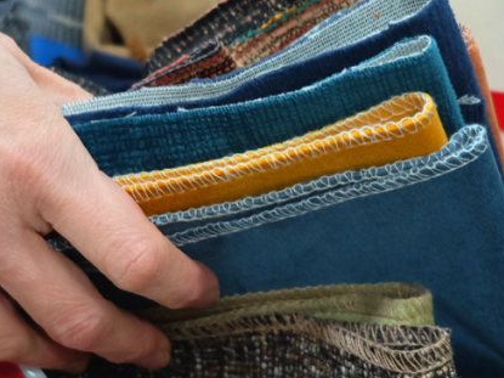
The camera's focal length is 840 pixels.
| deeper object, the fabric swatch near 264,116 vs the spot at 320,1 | spot at 320,1 |
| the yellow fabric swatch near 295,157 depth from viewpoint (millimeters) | 271 |
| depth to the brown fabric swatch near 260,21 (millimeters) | 347 |
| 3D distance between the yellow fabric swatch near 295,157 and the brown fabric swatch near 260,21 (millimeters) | 94 |
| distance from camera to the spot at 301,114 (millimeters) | 281 |
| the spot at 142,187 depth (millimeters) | 296 |
